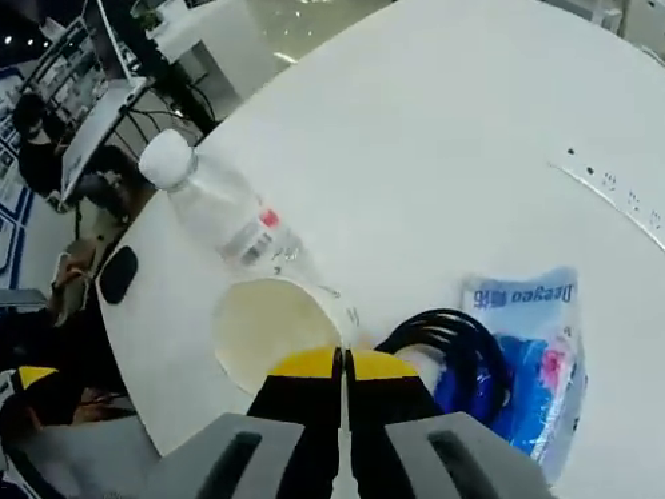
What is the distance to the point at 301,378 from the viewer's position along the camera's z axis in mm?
85

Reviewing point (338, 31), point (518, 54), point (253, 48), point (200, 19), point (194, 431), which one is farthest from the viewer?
point (338, 31)

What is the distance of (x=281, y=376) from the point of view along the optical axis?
84 mm

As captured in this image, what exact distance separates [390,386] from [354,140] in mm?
298

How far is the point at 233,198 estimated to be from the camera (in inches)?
6.99

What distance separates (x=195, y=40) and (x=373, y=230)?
174.5cm

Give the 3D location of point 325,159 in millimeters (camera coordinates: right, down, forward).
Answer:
(-9, -107, 324)

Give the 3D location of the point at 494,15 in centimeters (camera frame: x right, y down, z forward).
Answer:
(34.2, -48.9, 36.3)

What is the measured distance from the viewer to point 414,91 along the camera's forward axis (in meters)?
0.328

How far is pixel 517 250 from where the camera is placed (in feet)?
0.717

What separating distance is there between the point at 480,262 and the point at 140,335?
42.1 cm

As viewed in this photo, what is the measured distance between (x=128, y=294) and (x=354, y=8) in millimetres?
3101

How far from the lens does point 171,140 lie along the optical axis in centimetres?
13.4

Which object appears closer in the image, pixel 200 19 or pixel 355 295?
pixel 355 295

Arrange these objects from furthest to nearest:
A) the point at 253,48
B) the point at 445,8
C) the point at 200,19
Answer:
1. the point at 253,48
2. the point at 200,19
3. the point at 445,8

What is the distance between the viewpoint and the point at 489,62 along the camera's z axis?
31.3cm

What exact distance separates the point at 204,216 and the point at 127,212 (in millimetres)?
2130

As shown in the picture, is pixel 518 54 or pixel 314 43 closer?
pixel 518 54

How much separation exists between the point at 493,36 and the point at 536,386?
535 millimetres

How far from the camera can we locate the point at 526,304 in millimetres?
186

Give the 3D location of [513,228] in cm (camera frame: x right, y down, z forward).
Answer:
(17.0, -1.7, 22.6)

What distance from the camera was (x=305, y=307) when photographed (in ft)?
0.446
